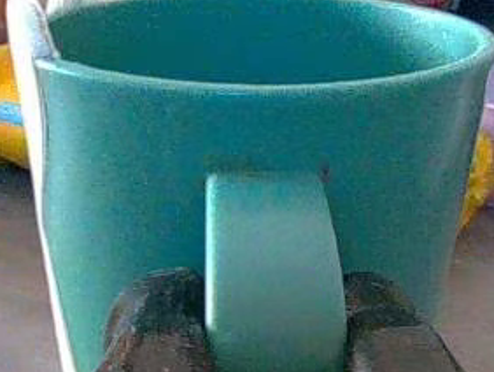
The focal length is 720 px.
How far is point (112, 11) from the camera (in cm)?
15.6
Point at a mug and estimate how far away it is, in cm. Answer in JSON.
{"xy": [270, 144], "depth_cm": 9.1}
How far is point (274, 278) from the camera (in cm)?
7.6
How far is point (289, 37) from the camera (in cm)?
16.7
